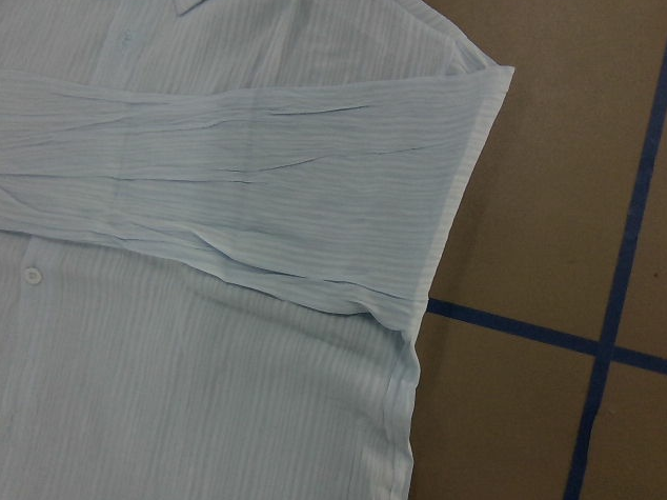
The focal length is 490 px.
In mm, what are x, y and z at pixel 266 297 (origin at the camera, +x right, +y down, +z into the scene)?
(-46, 33, 336)

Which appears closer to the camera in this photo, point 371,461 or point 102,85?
point 371,461

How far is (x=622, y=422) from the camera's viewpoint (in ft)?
1.033

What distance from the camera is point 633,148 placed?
330 millimetres

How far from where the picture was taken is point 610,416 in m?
0.316

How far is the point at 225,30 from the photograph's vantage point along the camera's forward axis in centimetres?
35.8

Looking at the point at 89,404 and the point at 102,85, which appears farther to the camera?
the point at 102,85

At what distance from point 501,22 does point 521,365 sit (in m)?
0.240

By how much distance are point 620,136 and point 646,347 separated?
0.143 m

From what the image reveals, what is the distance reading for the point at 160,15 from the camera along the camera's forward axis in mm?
363

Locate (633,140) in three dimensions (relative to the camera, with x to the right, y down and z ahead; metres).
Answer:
(0.205, -0.075, 0.331)

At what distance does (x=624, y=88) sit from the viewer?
1.098 feet

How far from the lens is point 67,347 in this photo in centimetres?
34.3

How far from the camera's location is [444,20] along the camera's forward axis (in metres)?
0.346

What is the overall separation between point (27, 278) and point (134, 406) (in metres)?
0.120

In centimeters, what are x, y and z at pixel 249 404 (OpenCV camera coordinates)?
(-5.7, 10.5, 33.1)

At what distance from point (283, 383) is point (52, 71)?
0.950 feet

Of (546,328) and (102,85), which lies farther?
(102,85)

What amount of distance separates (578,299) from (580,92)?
143mm

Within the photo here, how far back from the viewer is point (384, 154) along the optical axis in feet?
1.111

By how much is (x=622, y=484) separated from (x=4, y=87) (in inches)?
20.31
